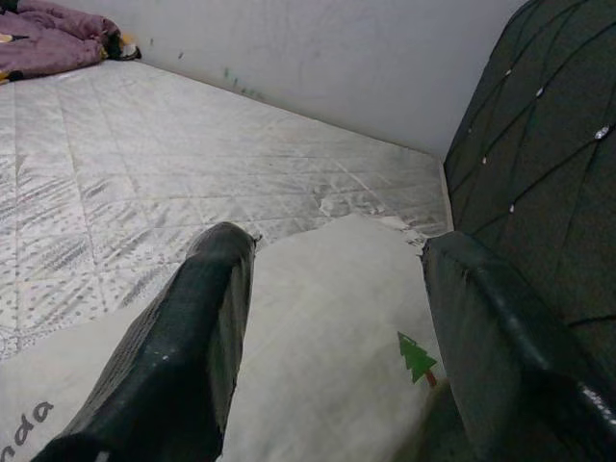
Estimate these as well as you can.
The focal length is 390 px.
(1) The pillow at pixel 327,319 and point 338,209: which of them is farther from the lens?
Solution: Point 338,209.
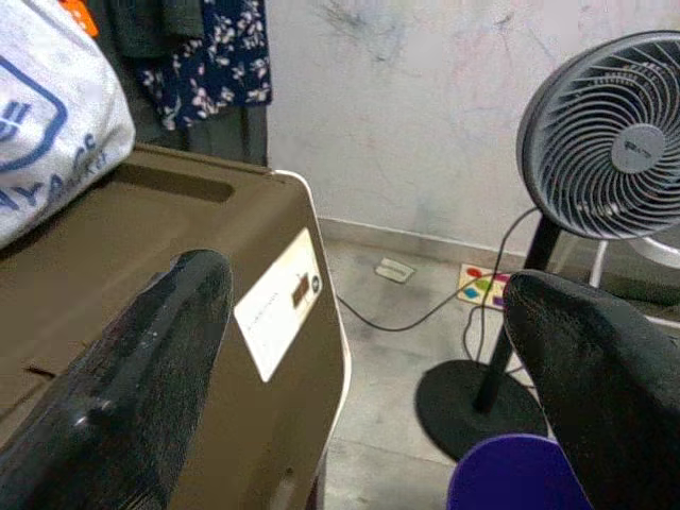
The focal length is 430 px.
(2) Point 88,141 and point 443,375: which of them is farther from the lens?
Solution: Point 443,375.
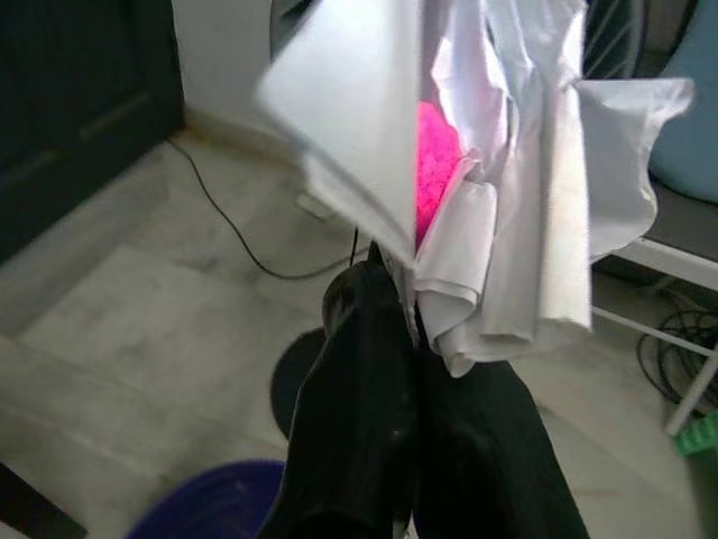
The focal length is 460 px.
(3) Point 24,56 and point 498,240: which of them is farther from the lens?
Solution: Point 24,56.
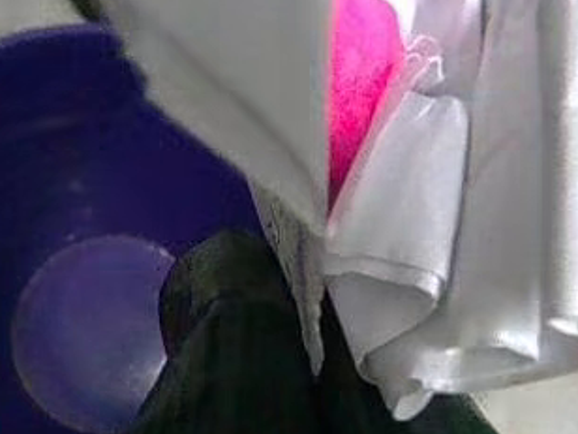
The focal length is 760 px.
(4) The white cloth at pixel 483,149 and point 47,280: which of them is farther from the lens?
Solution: Point 47,280.
